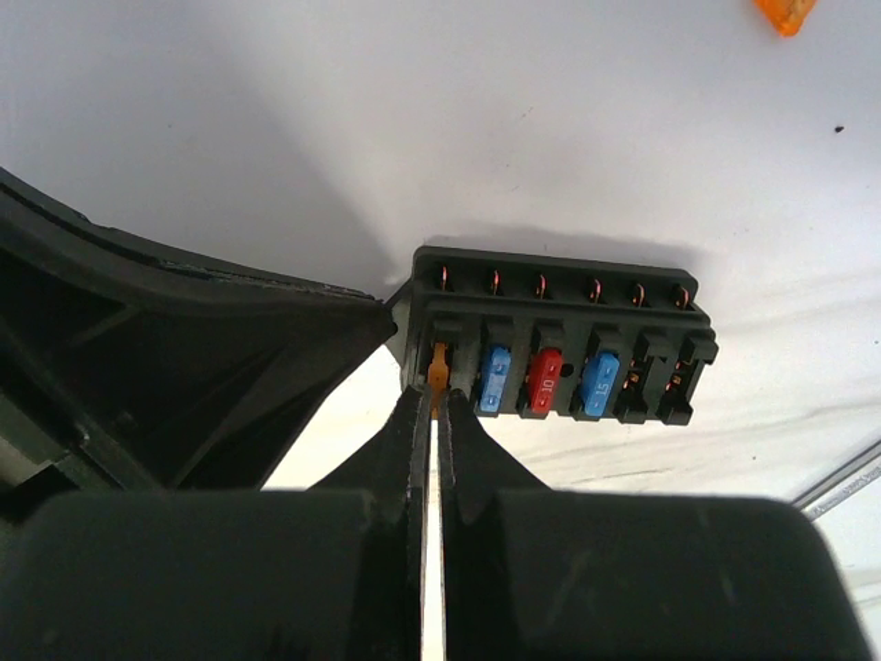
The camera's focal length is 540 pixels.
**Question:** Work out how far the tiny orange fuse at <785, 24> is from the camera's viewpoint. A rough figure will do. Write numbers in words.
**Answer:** one hundred forty-seven millimetres

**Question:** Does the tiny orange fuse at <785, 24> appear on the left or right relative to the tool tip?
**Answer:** right

